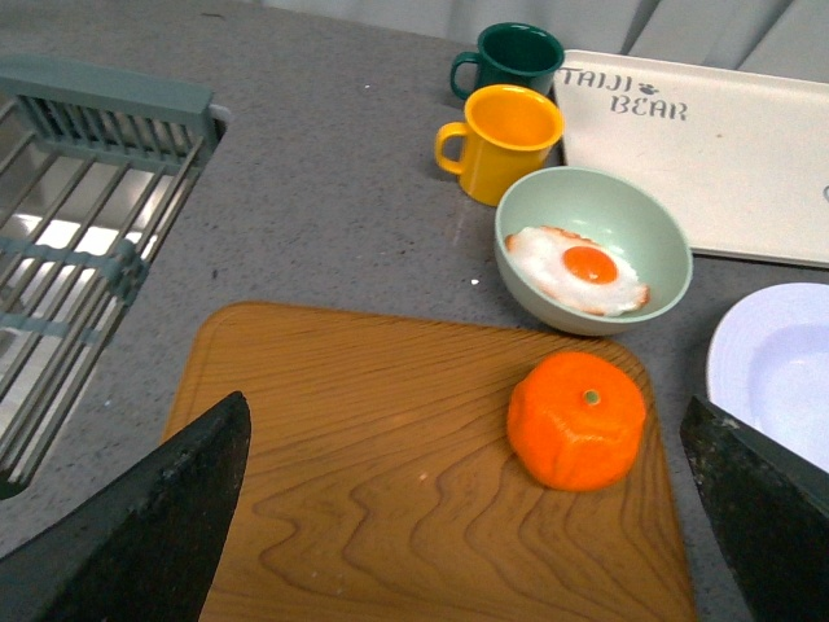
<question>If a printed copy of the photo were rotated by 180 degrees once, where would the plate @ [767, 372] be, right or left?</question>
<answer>left</answer>
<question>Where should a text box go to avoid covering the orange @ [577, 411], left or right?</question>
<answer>left</answer>
